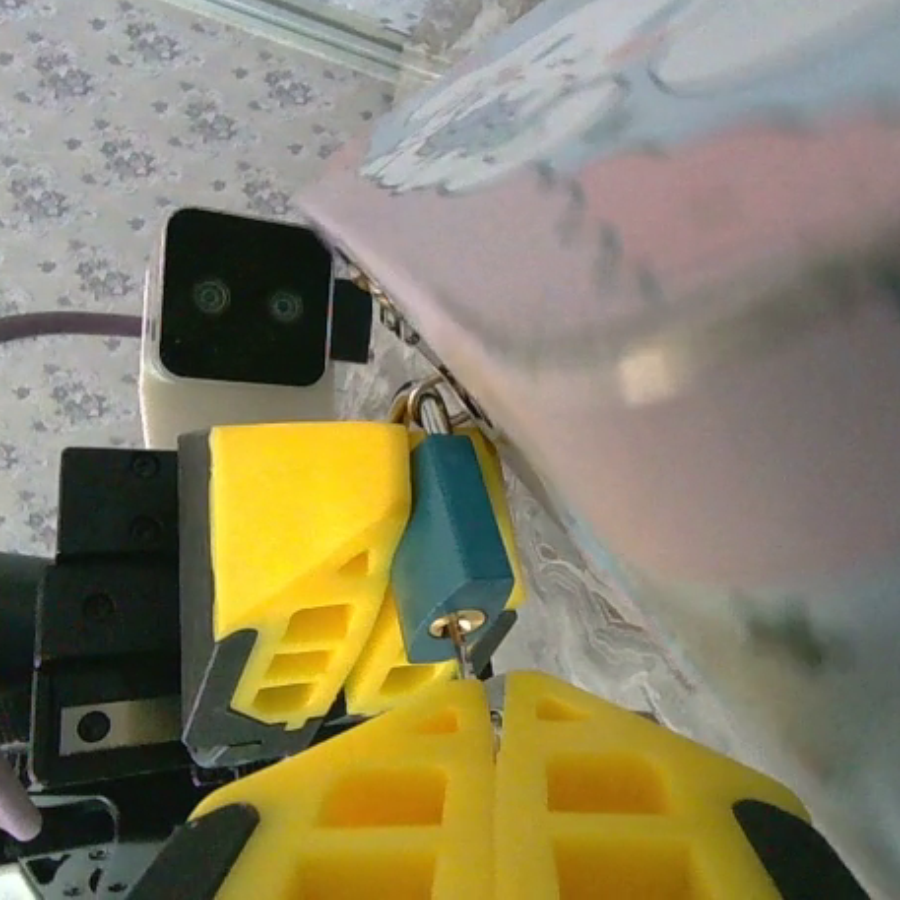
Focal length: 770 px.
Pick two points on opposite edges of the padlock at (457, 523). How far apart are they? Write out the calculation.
Actual size ≈ 3.4 cm
Opposite edges: (446, 659), (464, 437)
Size in pixels = √((464 - 446)² + (659 - 437)²) = 223 px
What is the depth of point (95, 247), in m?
0.71
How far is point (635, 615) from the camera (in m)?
0.26
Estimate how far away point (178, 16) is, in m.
0.74
